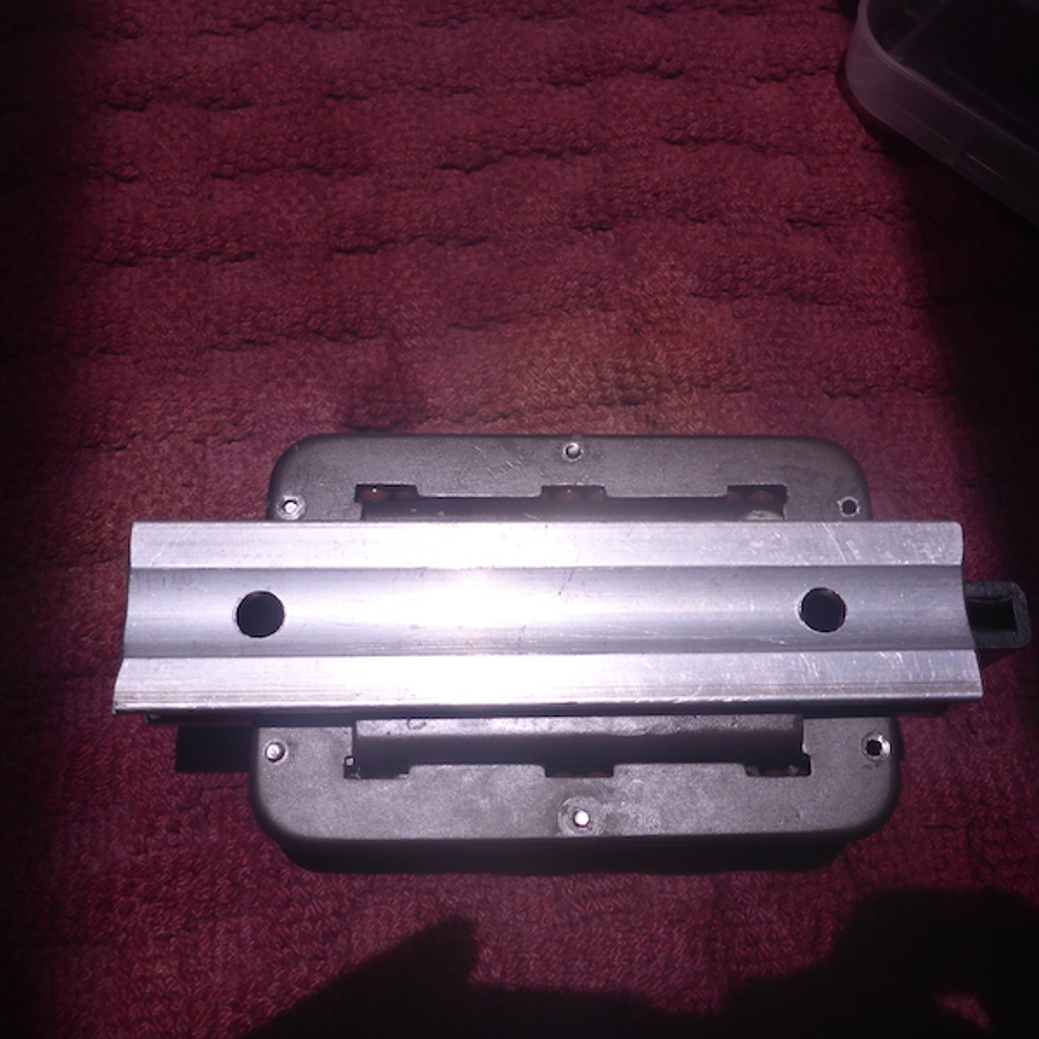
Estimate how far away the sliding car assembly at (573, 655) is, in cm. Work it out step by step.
Opposite edges: (124, 638), (1027, 638)
Actual size ~ 22.9 cm
Apparent size = 1027 - 124 = 903 px
Focal length ~ 1120 px
Depth = focal length * actual size / apparent size = 1120 * 22.9 / 903 = 28.4 cm
